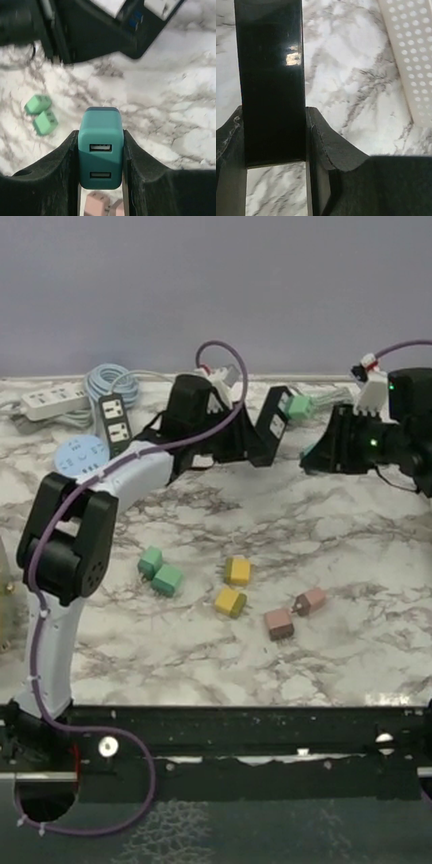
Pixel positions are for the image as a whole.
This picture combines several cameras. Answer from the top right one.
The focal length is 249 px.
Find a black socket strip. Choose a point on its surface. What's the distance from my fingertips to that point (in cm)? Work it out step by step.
Where the fingertips would meet: pixel (280, 112), depth ≈ 14.9 cm
Black socket strip: pixel (268, 55), depth ≈ 11.7 cm
Ahead = object depth - fingertip depth = 11.7 - 14.9 = -3.2 cm
Right of the fingertips ≈ -0.4 cm
Down from the fingertips ≈ -3.1 cm
Straight-line distance = √(ahead² + right² + down²) = √((-3.2)² + (-0.4)² + (-3.1)²) = 4.5 cm
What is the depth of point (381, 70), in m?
0.41
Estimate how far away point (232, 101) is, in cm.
23.7
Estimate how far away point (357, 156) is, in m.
0.08
